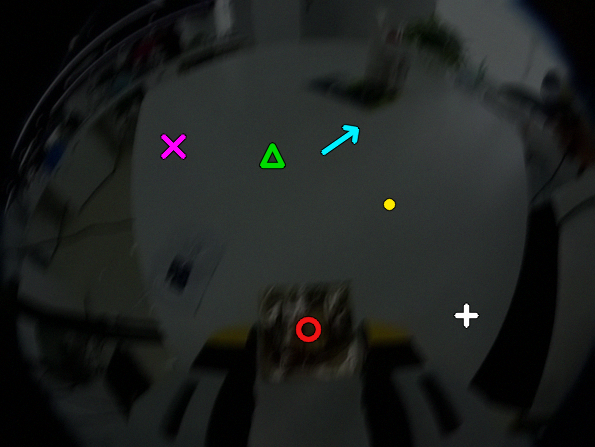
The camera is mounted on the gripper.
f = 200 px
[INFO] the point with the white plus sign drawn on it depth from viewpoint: 12 cm.
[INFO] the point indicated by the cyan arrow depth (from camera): 22 cm.
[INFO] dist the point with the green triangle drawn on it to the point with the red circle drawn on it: 17 cm.
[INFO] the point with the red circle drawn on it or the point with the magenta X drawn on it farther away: The point with the magenta X drawn on it.
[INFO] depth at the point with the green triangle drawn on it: 19 cm.
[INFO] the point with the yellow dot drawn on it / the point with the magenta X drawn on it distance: 30 cm.
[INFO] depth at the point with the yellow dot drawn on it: 16 cm.
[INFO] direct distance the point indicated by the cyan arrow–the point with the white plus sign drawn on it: 24 cm.
